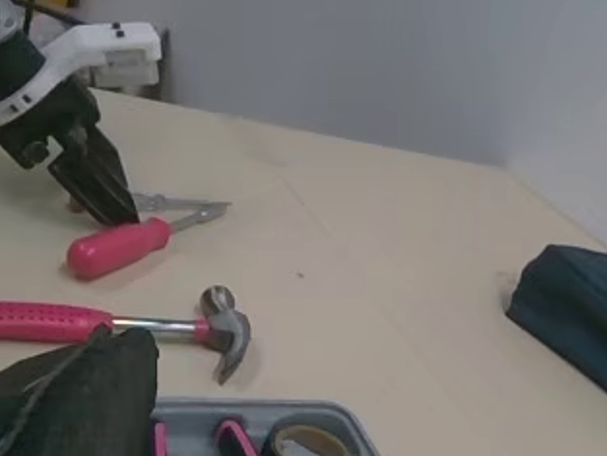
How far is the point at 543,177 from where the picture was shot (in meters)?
0.896

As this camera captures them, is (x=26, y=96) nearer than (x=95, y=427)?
No

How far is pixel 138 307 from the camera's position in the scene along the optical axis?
434mm

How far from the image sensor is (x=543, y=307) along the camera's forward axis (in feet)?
1.911

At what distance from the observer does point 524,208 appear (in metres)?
0.851

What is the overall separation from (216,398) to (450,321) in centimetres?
24.7

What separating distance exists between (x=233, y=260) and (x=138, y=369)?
428mm

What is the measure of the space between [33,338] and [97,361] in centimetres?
31.6

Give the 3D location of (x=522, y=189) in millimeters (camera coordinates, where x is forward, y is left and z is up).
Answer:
(922, -268, 47)

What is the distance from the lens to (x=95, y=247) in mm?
449

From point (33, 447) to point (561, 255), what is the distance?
0.576 m

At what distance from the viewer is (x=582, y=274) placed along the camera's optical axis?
57.6cm

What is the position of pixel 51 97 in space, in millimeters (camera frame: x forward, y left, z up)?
(462, 146, 75)

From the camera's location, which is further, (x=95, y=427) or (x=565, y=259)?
(x=565, y=259)

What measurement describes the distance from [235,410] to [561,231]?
22.13 inches

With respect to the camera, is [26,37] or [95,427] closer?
[95,427]

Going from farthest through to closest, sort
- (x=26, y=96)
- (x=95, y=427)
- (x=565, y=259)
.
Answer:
1. (x=565, y=259)
2. (x=26, y=96)
3. (x=95, y=427)

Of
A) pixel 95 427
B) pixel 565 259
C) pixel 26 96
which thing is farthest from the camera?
pixel 565 259

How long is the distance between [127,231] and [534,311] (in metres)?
0.313

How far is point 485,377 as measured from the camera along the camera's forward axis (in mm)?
493

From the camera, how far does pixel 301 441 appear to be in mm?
352

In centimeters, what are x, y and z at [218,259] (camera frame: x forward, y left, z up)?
(52.0, 5.7, -2.1)

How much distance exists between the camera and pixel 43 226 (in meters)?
0.482
